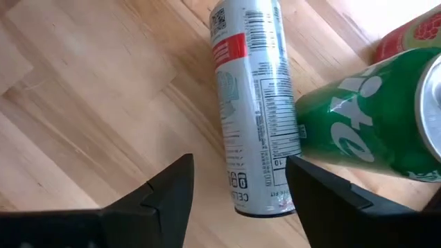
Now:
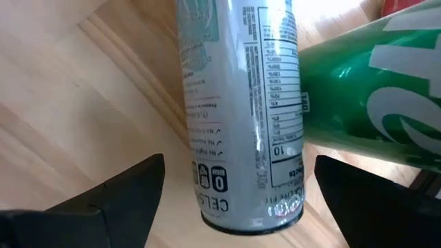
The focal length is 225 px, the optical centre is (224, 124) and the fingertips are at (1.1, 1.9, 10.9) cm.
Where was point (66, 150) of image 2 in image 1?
[153, 165]
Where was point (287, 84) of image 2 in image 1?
[281, 122]
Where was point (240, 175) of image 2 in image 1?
[254, 177]
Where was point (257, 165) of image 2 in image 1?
[264, 171]
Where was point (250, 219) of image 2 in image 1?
[262, 207]
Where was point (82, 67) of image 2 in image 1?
[163, 114]
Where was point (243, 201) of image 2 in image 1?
[256, 194]
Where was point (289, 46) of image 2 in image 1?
[283, 98]
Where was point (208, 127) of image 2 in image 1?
[235, 148]
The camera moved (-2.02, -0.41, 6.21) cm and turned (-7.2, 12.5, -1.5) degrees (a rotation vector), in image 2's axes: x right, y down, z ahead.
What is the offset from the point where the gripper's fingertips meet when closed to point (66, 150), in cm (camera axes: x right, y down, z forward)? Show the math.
Same point in image 1: (153, 165)
Lens distortion: small
Without the rotation = (153, 165) rotated by (7.2, -12.5, 1.5) degrees = (95, 136)
Parallax in x = 95 − 66 = 29 px
Pixels from centre = 95 − 224 = -129 px
Depth = (focal length × move right − pixels from centre × move ahead) ÷ parallax = (225 × (-2.02) − (-129) × 6.21) ÷ 29 = (-454.5 − (-801.09)) ÷ 29 = 346.59 ÷ 29 = 12.0 cm
Right of the camera ≈ -8.6 cm
Down from the camera ≈ 1.4 cm
From the fingertips = (right, down, depth) − fingertips = (-8.6, 1.4, 12.0) − (1.1, 1.9, 10.9) = (-9.7, -0.5, 1.1) cm
Between the fingers? no
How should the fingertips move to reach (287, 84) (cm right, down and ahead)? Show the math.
Same point in image 1: (281, 122)
Lens distortion: small
Without the rotation = (281, 122) rotated by (7.2, -12.5, 1.5) degrees = (231, 95)
Parallax in x = 231 − 287 = -56 px
Pixels from centre = 231 − 224 = 7 px
Depth = (focal length × move right − pixels from centre × move ahead) ÷ parallax = (225 × (-2.02) − 7 × 6.21) ÷ (-56) = (-454.5 − 43.47) ÷ (-56) = -497.97 ÷ (-56) = 8.9 cm
Right of the camera = (x − centre x) × depth ÷ focal length = (287 − 224) × 8.9 ÷ 225 = 2.5 cm
Down from the camera = (y − centre y) × depth ÷ focal length = (84 − 124) × 8.9 ÷ 225 = -1.6 cm
From the fingertips = (right, down, depth) − fingertips = (2.5, -1.6, 8.9) − (1.1, 1.9, 10.9) = (1.4, -3.5, -2.0) cm
Between the fingers? no
